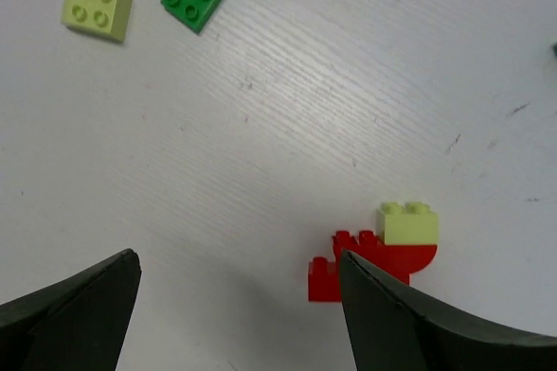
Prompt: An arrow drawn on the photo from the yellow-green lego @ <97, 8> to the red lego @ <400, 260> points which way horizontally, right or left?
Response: right

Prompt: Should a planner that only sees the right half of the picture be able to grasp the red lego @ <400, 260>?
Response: yes

